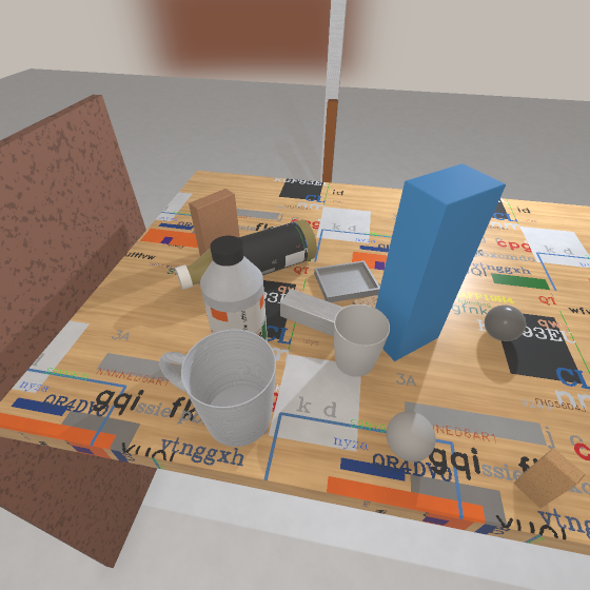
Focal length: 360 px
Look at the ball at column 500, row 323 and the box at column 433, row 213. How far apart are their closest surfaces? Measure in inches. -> 2.1
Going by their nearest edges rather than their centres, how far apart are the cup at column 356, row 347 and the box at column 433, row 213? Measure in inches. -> 0.4
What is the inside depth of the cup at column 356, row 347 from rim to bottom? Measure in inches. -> 2.4
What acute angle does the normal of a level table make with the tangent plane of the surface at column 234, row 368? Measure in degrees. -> 5
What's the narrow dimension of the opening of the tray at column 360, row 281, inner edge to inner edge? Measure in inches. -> 2.2
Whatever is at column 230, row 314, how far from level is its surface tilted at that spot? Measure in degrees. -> 90
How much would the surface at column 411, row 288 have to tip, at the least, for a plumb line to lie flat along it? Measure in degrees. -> 0
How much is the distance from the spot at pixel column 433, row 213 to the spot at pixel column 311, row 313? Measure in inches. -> 7.5
